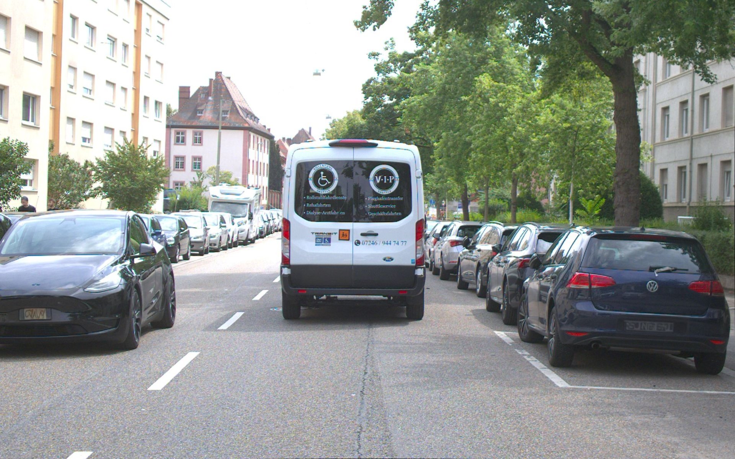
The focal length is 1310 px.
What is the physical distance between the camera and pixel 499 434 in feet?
30.3

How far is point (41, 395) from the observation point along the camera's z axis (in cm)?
1111

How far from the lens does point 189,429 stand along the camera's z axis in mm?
9442

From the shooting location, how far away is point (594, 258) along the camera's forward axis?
12.8m

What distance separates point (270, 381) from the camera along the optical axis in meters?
11.9

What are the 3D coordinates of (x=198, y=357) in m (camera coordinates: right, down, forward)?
(-1.76, 1.39, 13.90)

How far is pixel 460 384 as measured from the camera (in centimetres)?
1183

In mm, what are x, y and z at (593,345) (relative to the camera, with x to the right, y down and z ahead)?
(2227, 1163, 12761)

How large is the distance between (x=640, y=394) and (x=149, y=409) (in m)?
4.37

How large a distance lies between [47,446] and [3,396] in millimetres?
2607

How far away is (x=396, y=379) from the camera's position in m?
12.0

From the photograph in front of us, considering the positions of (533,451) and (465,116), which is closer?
(533,451)

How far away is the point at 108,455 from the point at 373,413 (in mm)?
2404

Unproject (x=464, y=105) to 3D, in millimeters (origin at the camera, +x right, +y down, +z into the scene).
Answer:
(4689, -5599, 61781)

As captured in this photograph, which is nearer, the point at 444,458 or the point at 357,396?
the point at 444,458

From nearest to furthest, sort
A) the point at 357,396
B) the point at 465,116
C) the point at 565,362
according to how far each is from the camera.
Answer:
the point at 357,396
the point at 565,362
the point at 465,116

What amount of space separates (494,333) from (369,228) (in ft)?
6.94

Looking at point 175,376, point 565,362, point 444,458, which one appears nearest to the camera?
point 444,458

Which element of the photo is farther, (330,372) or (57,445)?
(330,372)

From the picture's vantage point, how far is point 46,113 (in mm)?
57036

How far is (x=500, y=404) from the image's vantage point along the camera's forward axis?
1067 centimetres

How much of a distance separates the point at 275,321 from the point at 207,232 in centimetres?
2915

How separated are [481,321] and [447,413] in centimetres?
887
